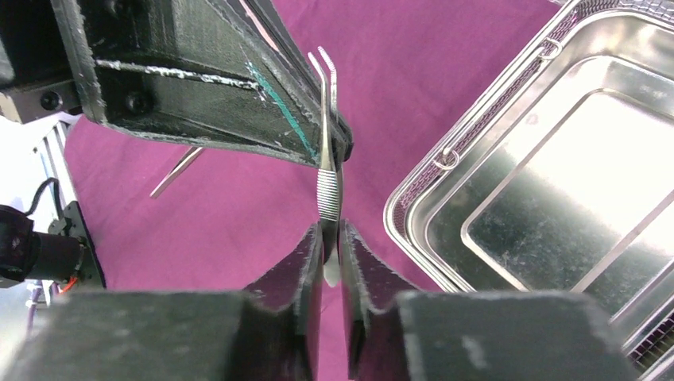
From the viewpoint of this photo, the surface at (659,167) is 25 centimetres away.
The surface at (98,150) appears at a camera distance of 57 centimetres.
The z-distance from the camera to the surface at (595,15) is 26 centimetres.
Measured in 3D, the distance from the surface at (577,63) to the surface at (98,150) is 66 centimetres.
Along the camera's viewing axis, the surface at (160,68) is 11 centimetres out.
